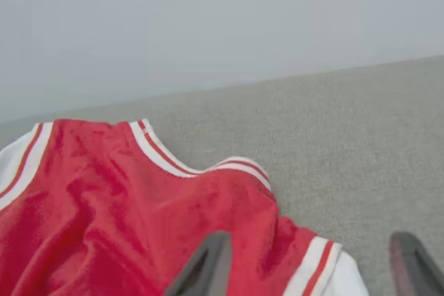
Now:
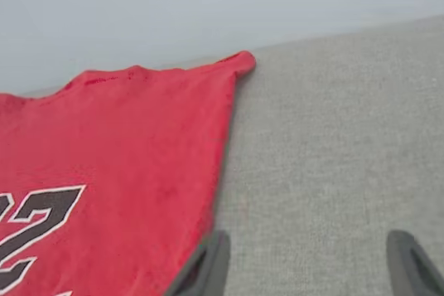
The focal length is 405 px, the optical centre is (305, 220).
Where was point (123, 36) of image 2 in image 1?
[88, 78]
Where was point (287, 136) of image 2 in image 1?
[228, 151]
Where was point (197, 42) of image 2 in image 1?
[157, 86]
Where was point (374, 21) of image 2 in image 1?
[315, 71]
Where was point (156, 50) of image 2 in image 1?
[119, 92]
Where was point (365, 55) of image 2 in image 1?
[298, 93]
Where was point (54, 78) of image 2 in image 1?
[19, 115]
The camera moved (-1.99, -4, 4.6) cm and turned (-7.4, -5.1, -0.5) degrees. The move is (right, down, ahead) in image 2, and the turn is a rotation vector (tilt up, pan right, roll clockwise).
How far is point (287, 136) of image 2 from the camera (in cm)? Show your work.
In image 1: (228, 151)
Lens distortion: small
With the camera's turn undone = (228, 151) rotated by (7.4, 5.1, 0.5) degrees = (264, 96)
Disparity in y = 96 - 136 = -40 px
Pixels from centre = 96 - 220 = -124 px
Depth = (focal length * move down - pixels from centre * move ahead) / disparity = (405 * (-4) - (-124) * 4.6) / (-40) = (-1620 - (-570.4)) / (-40) = -1049.6 / (-40) = 26.2 cm
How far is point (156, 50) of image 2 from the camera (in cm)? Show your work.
In image 1: (119, 92)
Lens distortion: small
With the camera's turn undone = (119, 92) rotated by (7.4, 5.1, 0.5) degrees = (154, 36)
Disparity in y = 36 - 50 = -14 px
Pixels from centre = 36 - 220 = -184 px
Depth = (focal length * move down - pixels from centre * move ahead) / disparity = (405 * (-4) - (-184) * 4.6) / (-14) = (-1620 - (-846.4)) / (-14) = -773.6 / (-14) = 55.3 cm
